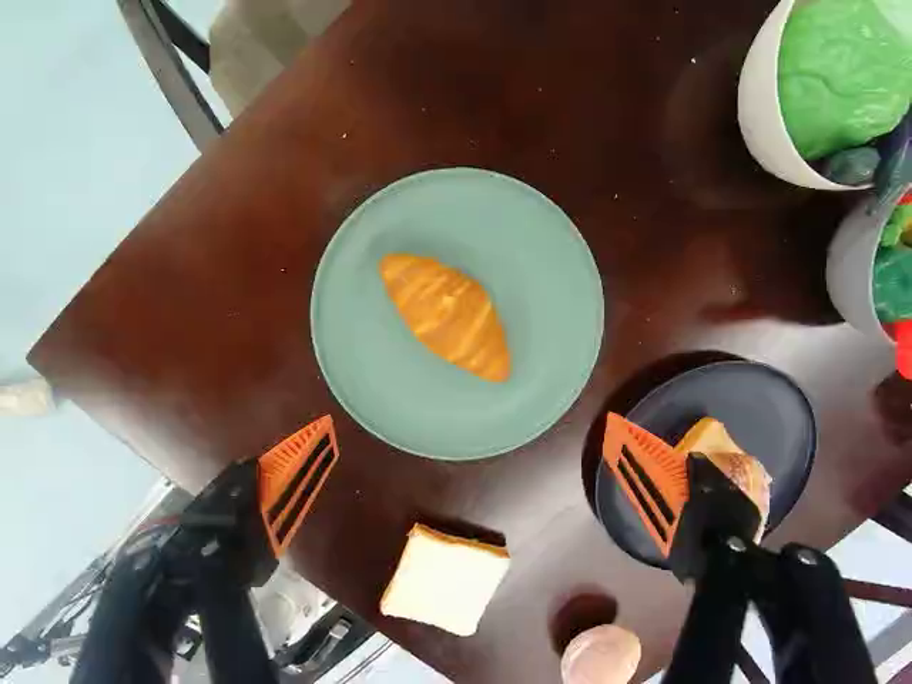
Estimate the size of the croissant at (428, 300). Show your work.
True span ≈ 12.6 cm
Opposite edges: (379, 270), (508, 350)
Span in the image = √((508 - 379)² + (350 - 270)²) = 152 px
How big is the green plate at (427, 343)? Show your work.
True span ≈ 25.9 cm
Opposite edges: (354, 417), (561, 210)
Span in the image = √((561 - 354)² + (417 - 210)²) = 293 px
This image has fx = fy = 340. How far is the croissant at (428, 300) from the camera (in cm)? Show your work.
Depth = focal length × true span / span in the image = 340 × 12.6 / 152 = 28.2 cm
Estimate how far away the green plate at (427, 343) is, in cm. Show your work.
Depth = focal length × true span / span in the image = 340 × 25.9 / 293 = 30.1 cm
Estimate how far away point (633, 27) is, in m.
0.269
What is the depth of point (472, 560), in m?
0.365
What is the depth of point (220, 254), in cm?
28.6
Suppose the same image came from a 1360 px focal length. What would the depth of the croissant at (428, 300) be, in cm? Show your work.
Depth = focal length × true span / span in the image = 1360 × 12.6 / 152 = 112.7 cm
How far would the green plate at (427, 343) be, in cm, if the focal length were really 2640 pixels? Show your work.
Depth = focal length × true span / span in the image = 2640 × 25.9 / 293 = 233.4 cm
